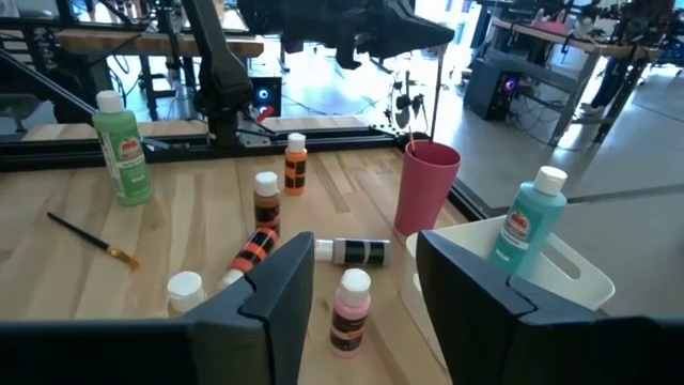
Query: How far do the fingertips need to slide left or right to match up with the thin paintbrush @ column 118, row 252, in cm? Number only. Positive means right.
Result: -28.7
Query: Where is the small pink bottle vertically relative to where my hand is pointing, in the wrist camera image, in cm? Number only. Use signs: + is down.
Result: 13.9
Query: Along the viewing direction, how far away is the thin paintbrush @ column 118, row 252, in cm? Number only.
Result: 42.9
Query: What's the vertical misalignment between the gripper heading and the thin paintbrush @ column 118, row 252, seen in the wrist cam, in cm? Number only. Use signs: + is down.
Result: 17.0
